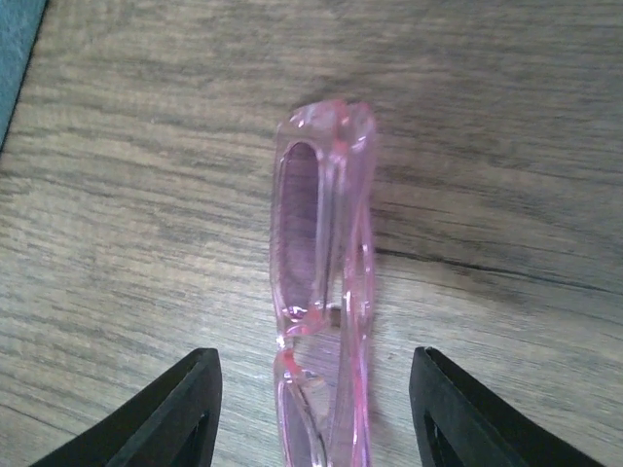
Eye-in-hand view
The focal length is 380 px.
Question: Looking at this photo, is the spot at [572, 138] farther from the camera than the spot at [235, 168]? Return a boolean.
Answer: False

Question: What depth would a depth sensor at the camera report for the spot at [274, 451] (cm)? Number only.
Answer: 15.2

Question: Along the viewing direction, how far away is the spot at [596, 94] (cm)? Number only.
Answer: 9.8

Question: How far is the spot at [245, 425] from the spot at [596, 94] (cm)? Number only.
Answer: 16.3

